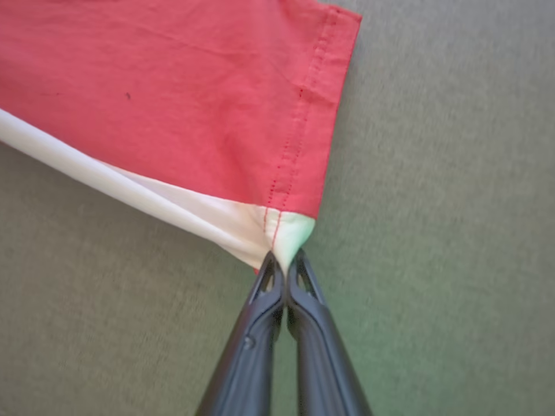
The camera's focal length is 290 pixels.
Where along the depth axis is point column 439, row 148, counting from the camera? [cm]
18 cm

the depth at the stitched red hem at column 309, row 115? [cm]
16 cm

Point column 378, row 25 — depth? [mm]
213 mm

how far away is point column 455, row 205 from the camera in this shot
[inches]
6 in

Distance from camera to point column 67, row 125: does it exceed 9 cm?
yes

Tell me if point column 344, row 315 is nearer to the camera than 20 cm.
yes

